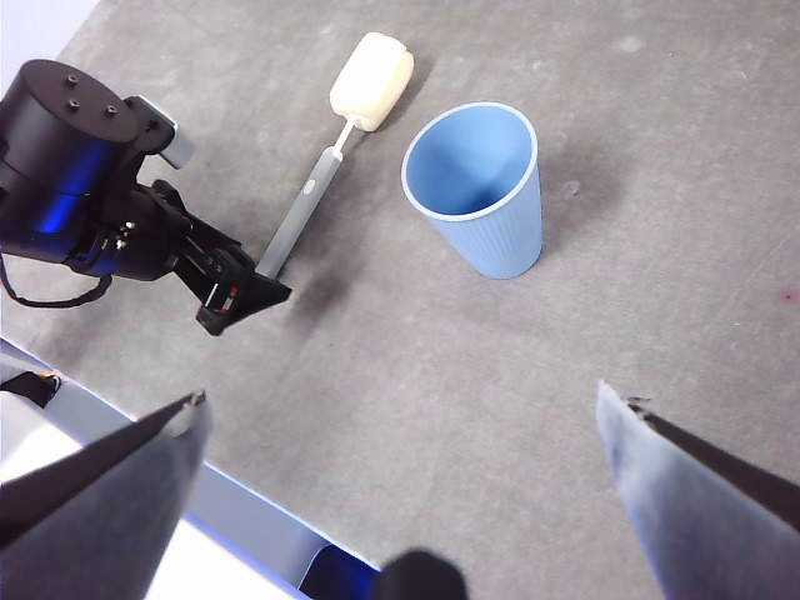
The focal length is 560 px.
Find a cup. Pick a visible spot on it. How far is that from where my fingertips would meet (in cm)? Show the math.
Where the fingertips would meet: at (409, 406), depth ≈ 13.4 cm
Cup: at (470, 168), depth ≈ 38.7 cm
Forward = object depth − fingertip depth = 38.7 − 13.4 = 25.3 cm
Right of the fingertips ≈ 4.2 cm
Down from the fingertips ≈ -11.5 cm
Straight-line distance = √(forward² + right² + down²) = √(25.3² + 4.2² + (-11.5)²) = 28.1 cm
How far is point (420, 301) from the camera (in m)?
0.428
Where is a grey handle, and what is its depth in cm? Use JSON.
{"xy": [326, 168], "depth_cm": 49.5}
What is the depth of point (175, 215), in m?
0.379
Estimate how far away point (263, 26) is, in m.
0.649
